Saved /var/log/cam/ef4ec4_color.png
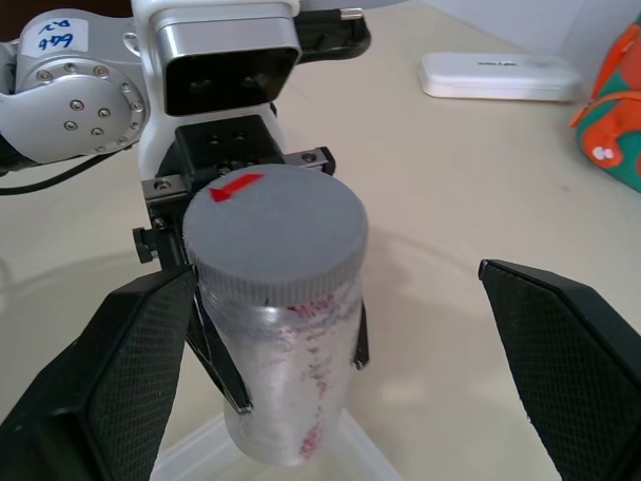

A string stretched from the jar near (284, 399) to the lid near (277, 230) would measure 56 mm.
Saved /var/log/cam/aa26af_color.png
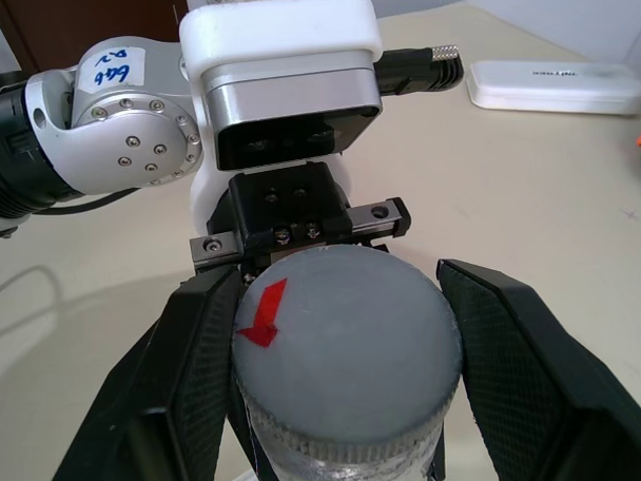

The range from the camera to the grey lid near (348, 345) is 83 mm.
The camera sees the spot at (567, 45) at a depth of 625 mm.
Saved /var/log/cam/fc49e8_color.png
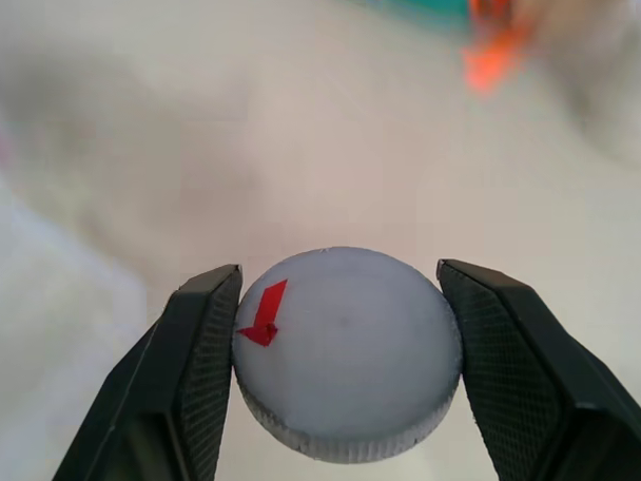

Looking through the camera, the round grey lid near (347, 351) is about 80 mm away.
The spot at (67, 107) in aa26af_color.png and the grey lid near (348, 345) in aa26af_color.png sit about 169 mm from each other.
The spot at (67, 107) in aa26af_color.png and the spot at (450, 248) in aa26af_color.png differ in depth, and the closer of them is the spot at (67, 107) in aa26af_color.png.
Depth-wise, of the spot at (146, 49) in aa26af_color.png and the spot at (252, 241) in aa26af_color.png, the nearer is the spot at (252, 241) in aa26af_color.png.
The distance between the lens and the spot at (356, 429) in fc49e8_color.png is 71 mm.
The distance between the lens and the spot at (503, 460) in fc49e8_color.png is 72 mm.
